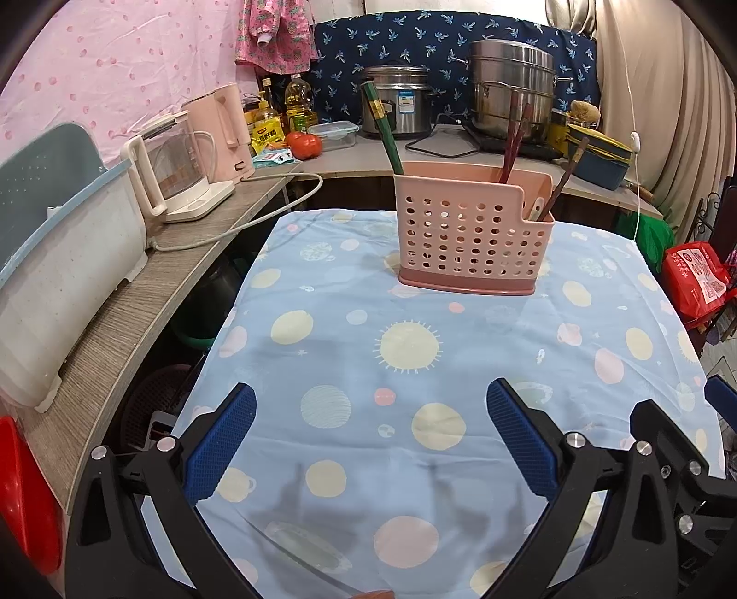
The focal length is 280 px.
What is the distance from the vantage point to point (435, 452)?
21.2cm

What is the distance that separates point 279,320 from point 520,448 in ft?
1.04

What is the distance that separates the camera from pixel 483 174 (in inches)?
11.72

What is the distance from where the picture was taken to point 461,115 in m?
0.98

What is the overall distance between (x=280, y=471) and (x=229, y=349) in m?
0.17

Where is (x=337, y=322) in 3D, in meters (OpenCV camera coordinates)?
(-0.037, 0.027, 0.331)

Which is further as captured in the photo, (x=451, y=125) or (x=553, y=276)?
(x=451, y=125)

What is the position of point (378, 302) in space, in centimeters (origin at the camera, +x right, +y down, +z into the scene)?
(1.2, 0.5, 34.7)

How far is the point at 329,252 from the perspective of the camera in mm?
436

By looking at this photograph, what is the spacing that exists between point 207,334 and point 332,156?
22.77 inches

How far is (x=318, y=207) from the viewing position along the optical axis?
828mm

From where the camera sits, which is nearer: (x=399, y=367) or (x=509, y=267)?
(x=399, y=367)

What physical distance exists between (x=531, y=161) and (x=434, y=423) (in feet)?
2.65

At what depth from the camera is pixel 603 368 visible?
234 millimetres

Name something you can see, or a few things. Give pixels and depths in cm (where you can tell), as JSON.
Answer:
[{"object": "glass kettle", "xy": [175, 171]}, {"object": "pink kettle", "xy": [226, 134], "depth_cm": 49.9}, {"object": "knife blade", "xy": [319, 573]}, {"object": "rice cooker", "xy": [396, 102], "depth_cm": 72.7}, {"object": "pink perforated utensil holder", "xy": [475, 231], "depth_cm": 29.1}, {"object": "white dish rack", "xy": [69, 258]}]

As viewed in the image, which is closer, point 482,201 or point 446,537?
point 446,537

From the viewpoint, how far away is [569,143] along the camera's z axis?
0.57 m

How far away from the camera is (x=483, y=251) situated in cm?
30.4
